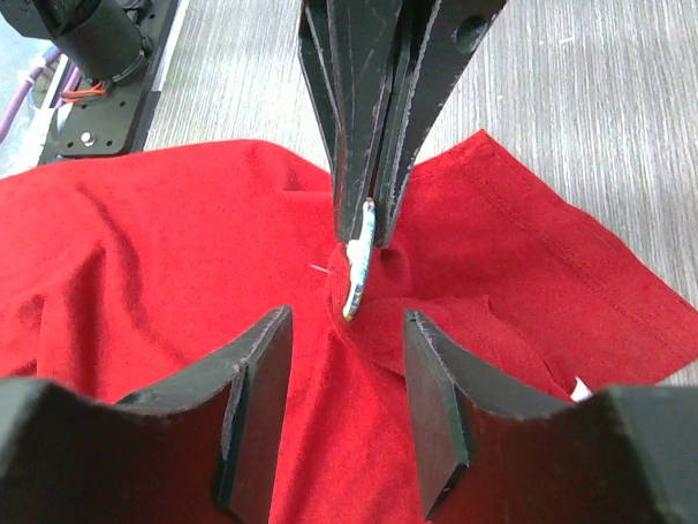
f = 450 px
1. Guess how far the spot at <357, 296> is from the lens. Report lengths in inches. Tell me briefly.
The spot at <357, 296> is at a depth of 5.9in.
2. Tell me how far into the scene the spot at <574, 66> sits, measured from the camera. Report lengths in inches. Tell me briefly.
Measured from the camera, the spot at <574, 66> is 12.4in away.
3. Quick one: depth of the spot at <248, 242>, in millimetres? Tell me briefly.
Measured from the camera, the spot at <248, 242> is 321mm away.
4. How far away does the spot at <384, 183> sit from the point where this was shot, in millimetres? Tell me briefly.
Looking through the camera, the spot at <384, 183> is about 149mm away.
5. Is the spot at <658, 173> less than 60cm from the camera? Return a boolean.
true
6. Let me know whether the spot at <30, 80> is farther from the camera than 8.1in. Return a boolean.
true
